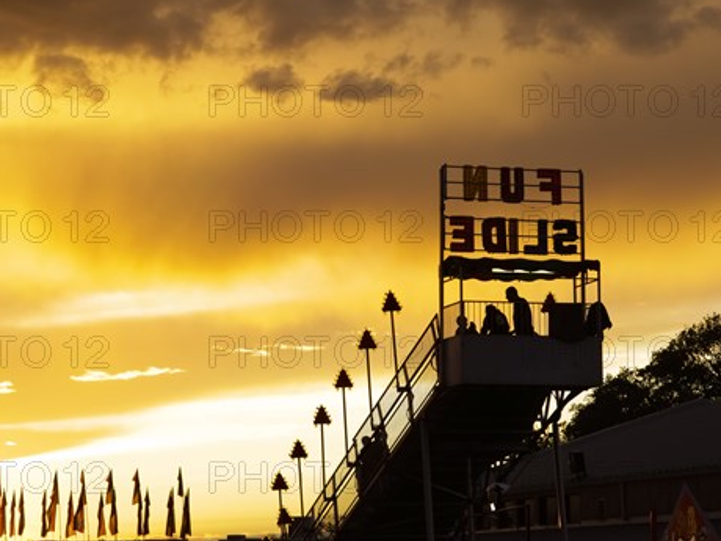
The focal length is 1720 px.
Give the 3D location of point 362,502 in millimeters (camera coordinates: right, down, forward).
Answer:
(82, 8011, 59535)

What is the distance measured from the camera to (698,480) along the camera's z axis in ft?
218

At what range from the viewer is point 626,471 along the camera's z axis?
7312 centimetres

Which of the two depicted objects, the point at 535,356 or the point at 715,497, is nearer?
the point at 535,356

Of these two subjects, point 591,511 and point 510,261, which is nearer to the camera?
point 510,261

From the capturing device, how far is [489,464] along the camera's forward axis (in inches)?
2306

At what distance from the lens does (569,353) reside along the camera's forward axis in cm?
5578

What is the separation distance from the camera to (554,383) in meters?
55.2

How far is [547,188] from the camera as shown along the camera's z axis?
61368mm

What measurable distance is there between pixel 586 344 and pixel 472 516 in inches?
307

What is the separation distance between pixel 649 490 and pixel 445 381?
57.4 feet

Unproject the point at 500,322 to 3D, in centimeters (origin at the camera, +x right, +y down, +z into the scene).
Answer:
(454, 167, 5575)

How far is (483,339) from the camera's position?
54.7 metres

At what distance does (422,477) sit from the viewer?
58.1 metres

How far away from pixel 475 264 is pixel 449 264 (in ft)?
3.00

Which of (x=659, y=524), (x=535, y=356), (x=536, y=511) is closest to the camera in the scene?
(x=535, y=356)

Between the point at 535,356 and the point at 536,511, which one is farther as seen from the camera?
the point at 536,511

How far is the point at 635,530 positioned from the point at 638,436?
10006 mm

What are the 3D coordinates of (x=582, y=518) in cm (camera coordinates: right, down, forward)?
(949, 1059, 7375)

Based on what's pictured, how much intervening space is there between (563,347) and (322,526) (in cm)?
1351

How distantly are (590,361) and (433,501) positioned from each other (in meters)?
8.07

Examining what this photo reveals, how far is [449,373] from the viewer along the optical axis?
5484 centimetres

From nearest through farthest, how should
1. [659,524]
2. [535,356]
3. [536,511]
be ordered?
[535,356], [659,524], [536,511]
